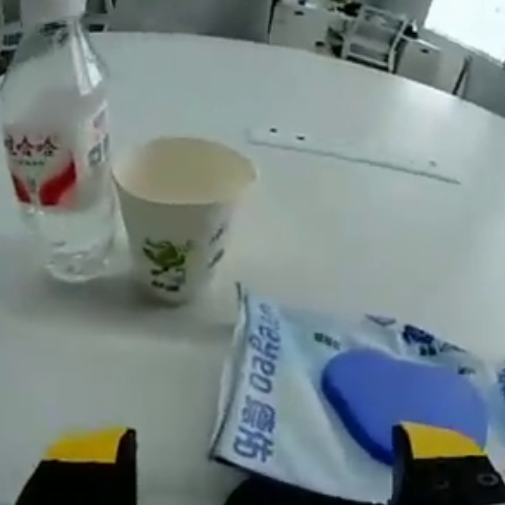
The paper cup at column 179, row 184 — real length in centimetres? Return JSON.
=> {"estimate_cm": 9}
